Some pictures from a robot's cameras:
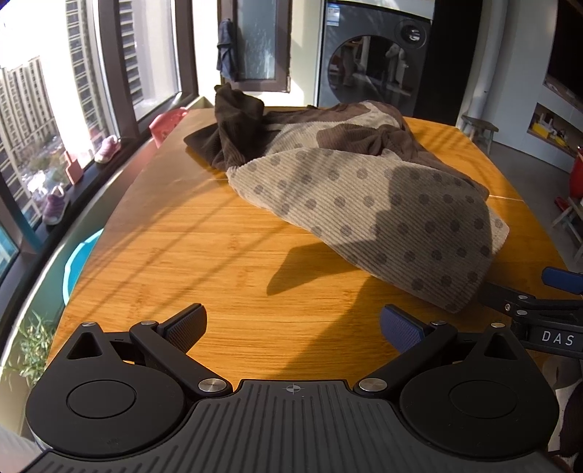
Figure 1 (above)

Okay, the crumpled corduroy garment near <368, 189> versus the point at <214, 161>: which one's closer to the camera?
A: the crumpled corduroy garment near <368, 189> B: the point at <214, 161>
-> A
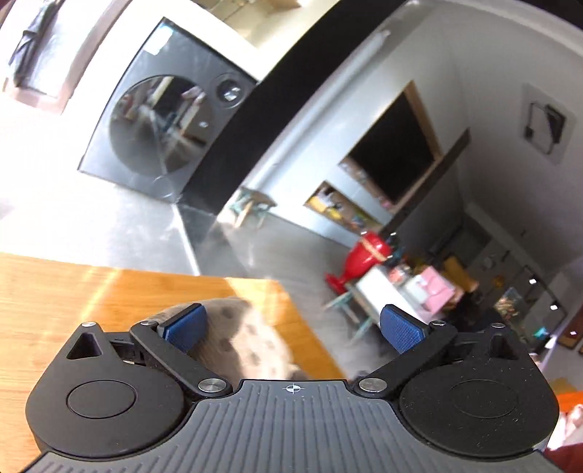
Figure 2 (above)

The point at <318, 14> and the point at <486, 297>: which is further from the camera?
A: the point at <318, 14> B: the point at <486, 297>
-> B
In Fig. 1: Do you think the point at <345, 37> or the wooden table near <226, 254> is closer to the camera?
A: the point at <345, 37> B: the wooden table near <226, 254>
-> B
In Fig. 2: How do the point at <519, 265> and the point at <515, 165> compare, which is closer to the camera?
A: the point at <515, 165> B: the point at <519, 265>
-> A
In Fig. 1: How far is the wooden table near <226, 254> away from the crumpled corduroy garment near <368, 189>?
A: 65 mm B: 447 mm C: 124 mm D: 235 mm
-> C
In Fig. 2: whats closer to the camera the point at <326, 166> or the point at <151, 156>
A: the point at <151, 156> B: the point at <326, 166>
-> A
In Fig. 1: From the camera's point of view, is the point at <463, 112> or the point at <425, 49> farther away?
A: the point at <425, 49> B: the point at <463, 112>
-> B
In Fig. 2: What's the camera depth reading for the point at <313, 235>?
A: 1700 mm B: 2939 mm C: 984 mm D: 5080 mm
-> B
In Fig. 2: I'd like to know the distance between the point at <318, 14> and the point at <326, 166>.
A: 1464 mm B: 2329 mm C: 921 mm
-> A
